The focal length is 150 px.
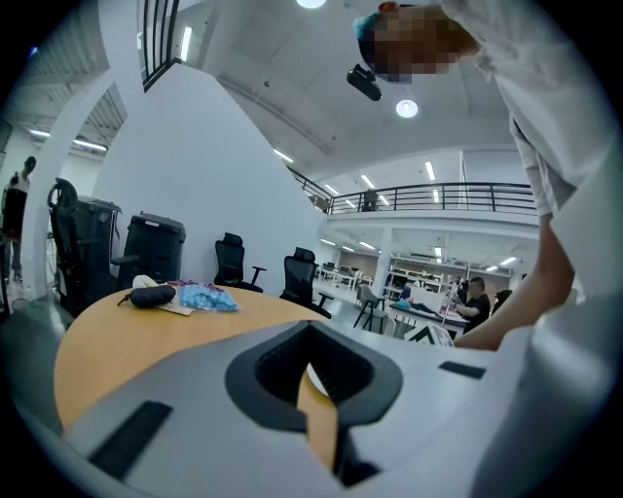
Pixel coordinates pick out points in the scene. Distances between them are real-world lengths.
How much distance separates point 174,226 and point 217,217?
0.828 m

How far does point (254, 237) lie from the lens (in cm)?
238.1

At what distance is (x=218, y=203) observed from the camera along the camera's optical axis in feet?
6.112

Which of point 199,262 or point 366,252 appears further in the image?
point 366,252

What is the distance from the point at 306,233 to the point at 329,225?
1.944 metres

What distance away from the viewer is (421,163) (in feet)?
11.969

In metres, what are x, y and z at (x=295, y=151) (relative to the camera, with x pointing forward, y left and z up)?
(4.942, 0.571, 3.706)

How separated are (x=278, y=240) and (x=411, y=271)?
359.8cm

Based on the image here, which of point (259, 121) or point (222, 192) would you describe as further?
point (259, 121)

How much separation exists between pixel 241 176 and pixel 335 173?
398.9 cm

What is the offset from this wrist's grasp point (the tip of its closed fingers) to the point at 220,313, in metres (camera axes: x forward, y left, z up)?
(0.393, 0.367, -0.206)

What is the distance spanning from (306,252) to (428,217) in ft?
9.588

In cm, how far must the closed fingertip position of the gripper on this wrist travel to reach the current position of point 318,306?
184.9

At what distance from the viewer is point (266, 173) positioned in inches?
92.94

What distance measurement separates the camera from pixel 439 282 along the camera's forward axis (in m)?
3.137

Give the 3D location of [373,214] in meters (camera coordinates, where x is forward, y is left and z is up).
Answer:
(3.791, -1.723, 0.946)

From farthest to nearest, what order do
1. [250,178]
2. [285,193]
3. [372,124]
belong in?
1. [372,124]
2. [285,193]
3. [250,178]

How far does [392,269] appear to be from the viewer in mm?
3875

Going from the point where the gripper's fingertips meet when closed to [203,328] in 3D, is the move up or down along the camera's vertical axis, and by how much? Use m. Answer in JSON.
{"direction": "down", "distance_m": 0.204}

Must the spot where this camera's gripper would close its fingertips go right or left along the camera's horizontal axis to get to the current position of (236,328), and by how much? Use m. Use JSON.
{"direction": "left", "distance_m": 0.271}

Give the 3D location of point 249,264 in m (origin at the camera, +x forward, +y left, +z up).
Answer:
(2.355, 1.023, -0.258)

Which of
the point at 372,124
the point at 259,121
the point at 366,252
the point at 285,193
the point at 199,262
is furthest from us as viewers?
the point at 366,252

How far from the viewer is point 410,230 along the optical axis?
3.192m

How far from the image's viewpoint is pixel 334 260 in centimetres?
604.6

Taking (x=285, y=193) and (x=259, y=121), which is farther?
(x=259, y=121)

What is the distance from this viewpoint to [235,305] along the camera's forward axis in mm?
566

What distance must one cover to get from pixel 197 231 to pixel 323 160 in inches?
195.44
